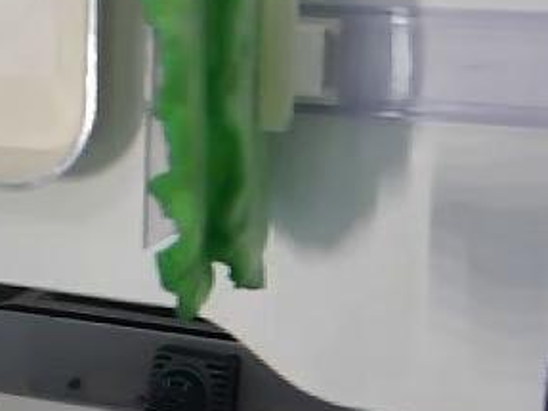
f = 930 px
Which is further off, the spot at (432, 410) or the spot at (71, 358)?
the spot at (71, 358)
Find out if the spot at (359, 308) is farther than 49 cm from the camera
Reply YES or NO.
NO
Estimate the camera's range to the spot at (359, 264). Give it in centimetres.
about 30.1 cm
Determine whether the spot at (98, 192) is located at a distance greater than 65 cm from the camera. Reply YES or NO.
NO
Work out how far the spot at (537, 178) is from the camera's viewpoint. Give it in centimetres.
about 28.4 cm
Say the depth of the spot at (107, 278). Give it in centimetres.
about 32.3 cm
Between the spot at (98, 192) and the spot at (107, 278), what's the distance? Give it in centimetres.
about 3.0 cm
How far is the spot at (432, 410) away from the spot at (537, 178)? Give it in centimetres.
about 8.2 cm
